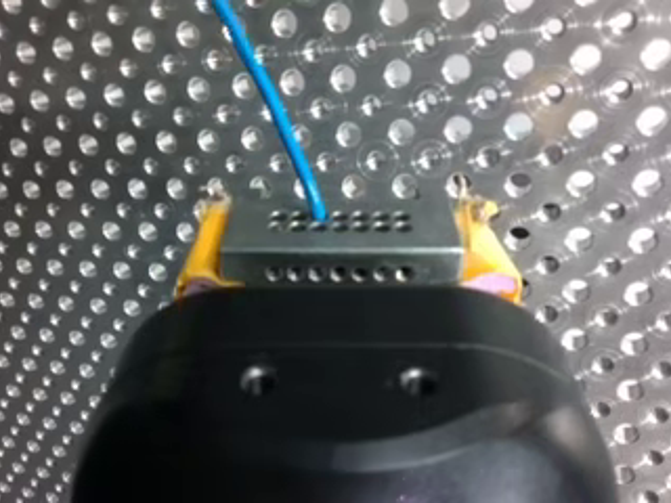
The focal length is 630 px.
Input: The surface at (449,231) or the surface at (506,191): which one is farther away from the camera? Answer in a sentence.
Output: The more distant is the surface at (506,191).
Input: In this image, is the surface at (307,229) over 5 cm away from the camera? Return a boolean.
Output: True
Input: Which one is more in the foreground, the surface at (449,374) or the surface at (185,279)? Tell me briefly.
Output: The surface at (449,374), I think.
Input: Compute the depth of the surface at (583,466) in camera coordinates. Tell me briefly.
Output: Somewhere near 7.6 cm.
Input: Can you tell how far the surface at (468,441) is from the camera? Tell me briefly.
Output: Depth: 7.1 cm.
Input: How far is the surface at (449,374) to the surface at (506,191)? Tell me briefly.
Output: 15.7 cm or so.
